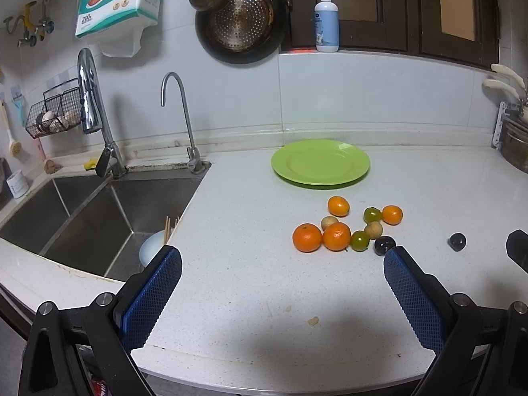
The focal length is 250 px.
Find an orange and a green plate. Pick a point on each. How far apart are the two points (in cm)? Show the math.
Orange: at (306, 237), depth ≈ 32.0 cm
Green plate: at (311, 161), depth ≈ 55.9 cm
Gap across the image ≈ 12.1 cm
Depth gap = 55.9 - 32.0 = 23.9 cm
Distance = √(gap across the image² + depth gap²) = √(12.1² + 23.9²) = 26.8 cm
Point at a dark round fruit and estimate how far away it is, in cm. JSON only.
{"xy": [384, 243], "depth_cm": 30.3}
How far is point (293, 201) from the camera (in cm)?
44.0
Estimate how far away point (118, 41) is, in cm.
45.4
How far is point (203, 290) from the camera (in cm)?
27.8
